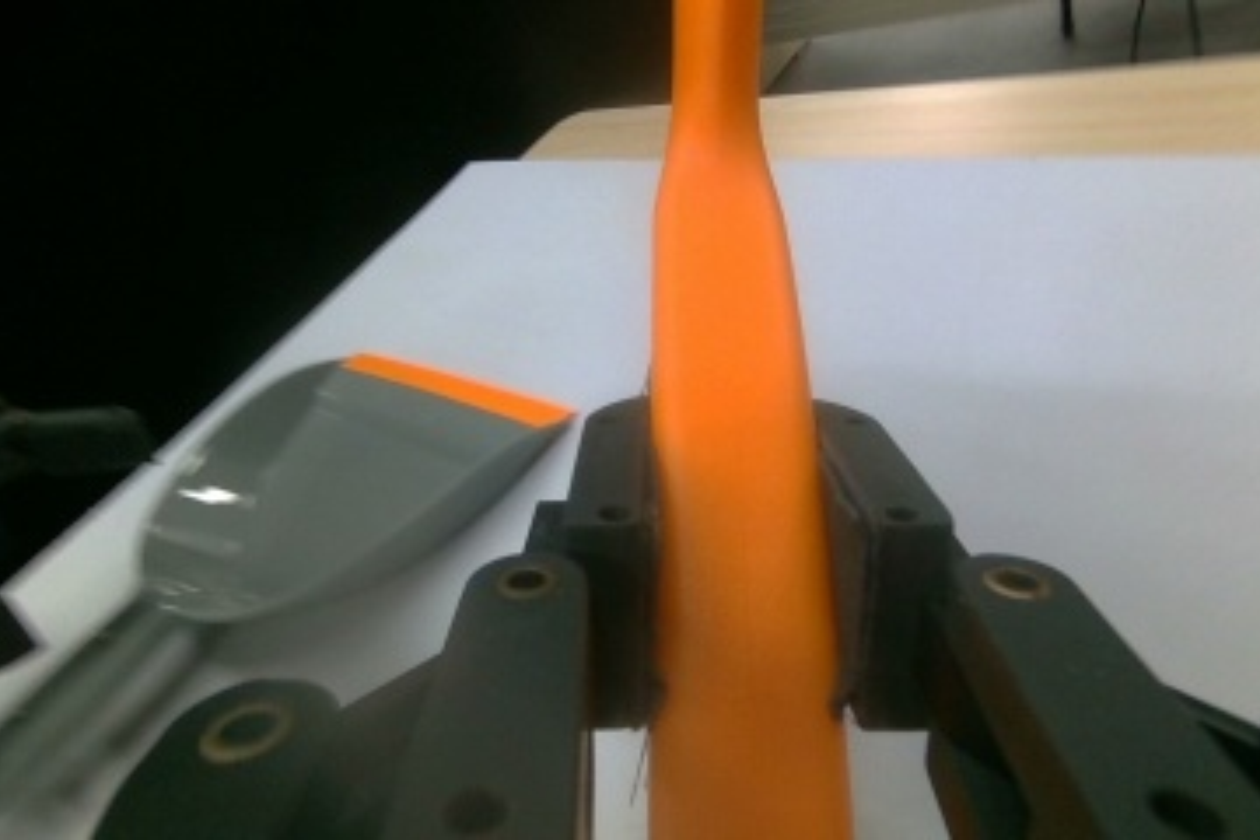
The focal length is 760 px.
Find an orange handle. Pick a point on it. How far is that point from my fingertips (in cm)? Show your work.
Where the fingertips would meet: at (716, 462), depth ≈ 11.2 cm
Orange handle: at (747, 733), depth ≈ 7.5 cm
Ahead = object depth − fingertip depth = 7.5 − 11.2 = -3.7 cm
Right of the fingertips ≈ 0.0 cm
Down from the fingertips ≈ 2.4 cm
Total distance = √(ahead² + right² + down²) = √((-3.7)² + 0.0² + 2.4²) = 4.4 cm
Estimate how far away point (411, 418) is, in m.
0.357
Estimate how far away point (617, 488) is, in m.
0.081
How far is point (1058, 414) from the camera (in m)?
0.226
